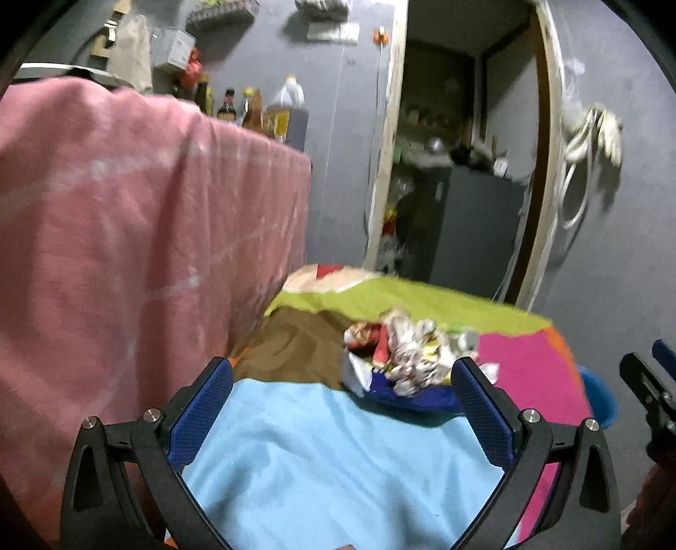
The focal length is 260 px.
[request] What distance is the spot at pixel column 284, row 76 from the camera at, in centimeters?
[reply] Approx. 63 cm
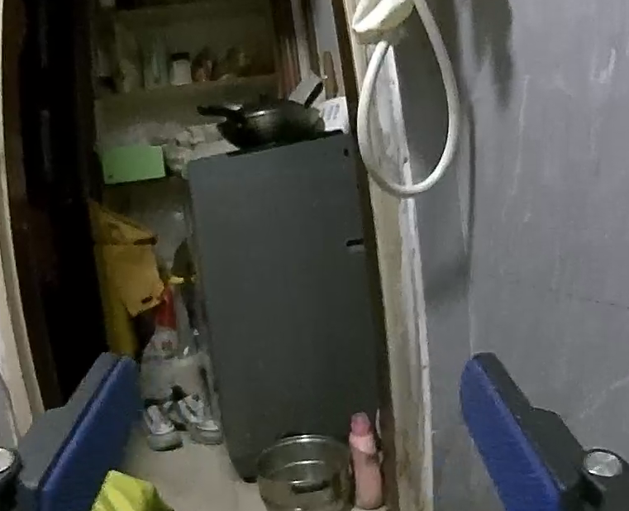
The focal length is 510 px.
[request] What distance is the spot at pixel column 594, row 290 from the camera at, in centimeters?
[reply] Approx. 55 cm
